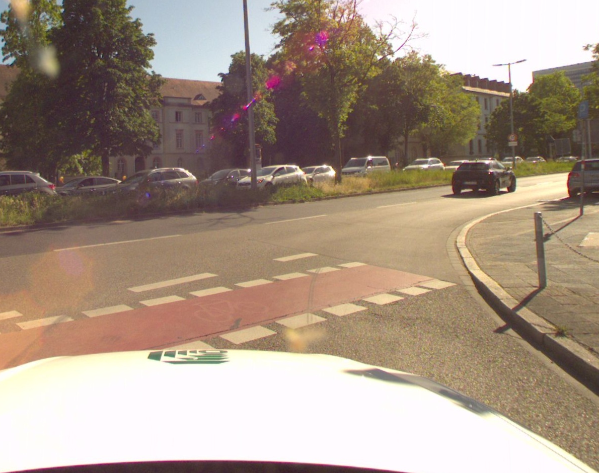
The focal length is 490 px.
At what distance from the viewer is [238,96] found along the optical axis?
1661 inches

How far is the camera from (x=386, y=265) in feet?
27.0

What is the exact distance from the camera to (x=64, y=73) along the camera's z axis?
32.4 m

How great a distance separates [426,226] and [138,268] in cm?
837

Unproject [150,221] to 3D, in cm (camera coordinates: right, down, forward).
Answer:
(-437, -36, 1377)

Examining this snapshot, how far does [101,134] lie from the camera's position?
36.1m

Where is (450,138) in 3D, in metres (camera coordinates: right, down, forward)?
(21.28, -14.67, 78.34)

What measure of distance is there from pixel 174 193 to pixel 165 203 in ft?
3.72

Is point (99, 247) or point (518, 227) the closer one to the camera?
point (99, 247)

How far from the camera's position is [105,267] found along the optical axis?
24.0 feet

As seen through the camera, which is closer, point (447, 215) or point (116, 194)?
point (116, 194)

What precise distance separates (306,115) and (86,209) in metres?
44.6

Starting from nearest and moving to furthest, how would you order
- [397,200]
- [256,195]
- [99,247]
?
[99,247] < [256,195] < [397,200]

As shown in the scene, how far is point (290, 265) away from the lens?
801 centimetres

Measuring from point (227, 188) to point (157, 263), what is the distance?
11.0 m

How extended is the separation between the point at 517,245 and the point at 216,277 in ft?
19.4

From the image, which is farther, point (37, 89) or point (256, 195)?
point (37, 89)

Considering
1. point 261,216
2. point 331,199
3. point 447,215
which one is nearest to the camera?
point 261,216

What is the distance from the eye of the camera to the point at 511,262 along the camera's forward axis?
854cm

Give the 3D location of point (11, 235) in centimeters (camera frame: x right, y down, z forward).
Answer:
(-690, 9, 1064)

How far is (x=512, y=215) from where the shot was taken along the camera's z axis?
15915 mm

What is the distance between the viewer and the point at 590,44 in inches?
1008

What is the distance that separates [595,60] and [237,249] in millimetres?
24788
